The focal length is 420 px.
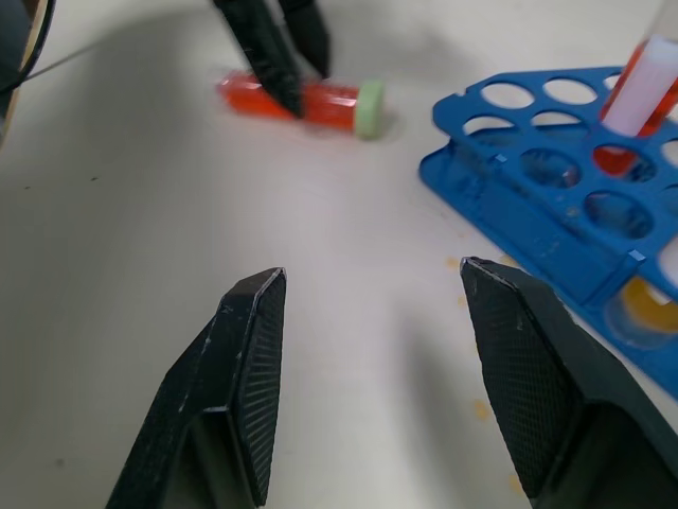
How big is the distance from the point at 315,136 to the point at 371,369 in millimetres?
157

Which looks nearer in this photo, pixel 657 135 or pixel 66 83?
pixel 657 135

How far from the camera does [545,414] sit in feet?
0.209

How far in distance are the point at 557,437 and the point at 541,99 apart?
0.725ft

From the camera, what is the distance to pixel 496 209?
8.33 inches

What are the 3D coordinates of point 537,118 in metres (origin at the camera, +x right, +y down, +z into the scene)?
(0.114, -0.073, 0.230)

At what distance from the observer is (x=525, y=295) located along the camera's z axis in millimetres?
72

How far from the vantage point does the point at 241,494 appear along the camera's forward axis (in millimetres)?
66

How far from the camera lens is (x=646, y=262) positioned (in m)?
0.162

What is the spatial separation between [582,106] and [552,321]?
212 millimetres

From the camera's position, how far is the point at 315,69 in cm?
28.7

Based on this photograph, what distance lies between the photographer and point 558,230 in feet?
0.611

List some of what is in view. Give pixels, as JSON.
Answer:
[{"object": "red tube", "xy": [306, 101]}]

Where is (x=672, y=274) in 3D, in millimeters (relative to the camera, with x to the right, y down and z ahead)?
(130, 9, 157)

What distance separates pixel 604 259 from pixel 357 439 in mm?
126

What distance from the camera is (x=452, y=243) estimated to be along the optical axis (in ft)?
0.746

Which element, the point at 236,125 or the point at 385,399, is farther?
the point at 236,125

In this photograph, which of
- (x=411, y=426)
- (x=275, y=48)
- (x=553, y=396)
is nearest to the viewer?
(x=553, y=396)
